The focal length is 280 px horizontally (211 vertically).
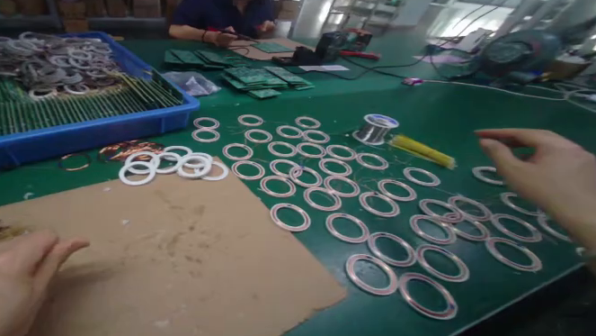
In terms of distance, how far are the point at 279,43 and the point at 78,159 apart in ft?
3.456

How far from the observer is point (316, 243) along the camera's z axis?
380mm

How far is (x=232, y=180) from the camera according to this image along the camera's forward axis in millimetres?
414

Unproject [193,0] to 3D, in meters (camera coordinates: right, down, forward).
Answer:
(-0.378, -0.867, 0.933)

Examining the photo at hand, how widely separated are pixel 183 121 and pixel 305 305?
384mm

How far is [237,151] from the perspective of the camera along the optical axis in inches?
18.67

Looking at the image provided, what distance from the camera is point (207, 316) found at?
26.6 cm

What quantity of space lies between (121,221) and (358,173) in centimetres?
36.9

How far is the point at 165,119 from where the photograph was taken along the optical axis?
0.431 metres

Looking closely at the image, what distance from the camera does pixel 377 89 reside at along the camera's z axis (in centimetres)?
90.1

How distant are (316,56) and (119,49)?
66.3cm

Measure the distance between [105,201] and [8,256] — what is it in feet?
0.593

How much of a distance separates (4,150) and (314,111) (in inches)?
23.73

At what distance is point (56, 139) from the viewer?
310mm

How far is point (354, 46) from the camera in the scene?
132.0cm

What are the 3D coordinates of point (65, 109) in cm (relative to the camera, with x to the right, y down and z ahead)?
(-36.2, -11.9, 35.0)

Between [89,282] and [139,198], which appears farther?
[139,198]

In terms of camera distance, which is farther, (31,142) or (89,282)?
(31,142)

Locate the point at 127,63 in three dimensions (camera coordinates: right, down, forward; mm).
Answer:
(-379, -318, 532)

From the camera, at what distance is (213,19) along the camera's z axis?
1.031 m
